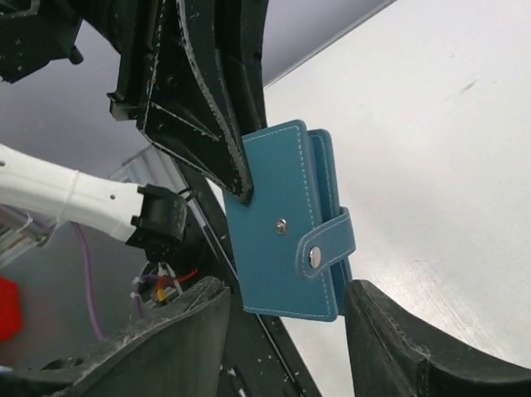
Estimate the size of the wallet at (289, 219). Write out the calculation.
Physical size ≈ 10.4 cm
Endpoints: (272, 126), (307, 319)
Size in pixels = √((307 - 272)² + (319 - 126)²) = 196 px
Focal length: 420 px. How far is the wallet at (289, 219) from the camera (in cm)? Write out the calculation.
Distance from the camera = focal length · physical size / size in pixels = 420 · 10.4 / 196 = 22.3 cm
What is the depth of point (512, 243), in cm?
51.3
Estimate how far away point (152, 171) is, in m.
0.808
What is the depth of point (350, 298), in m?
0.144
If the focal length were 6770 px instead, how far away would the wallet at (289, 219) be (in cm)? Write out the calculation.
Distance from the camera = focal length · physical size / size in pixels = 6770 · 10.4 / 196 = 359.2 cm
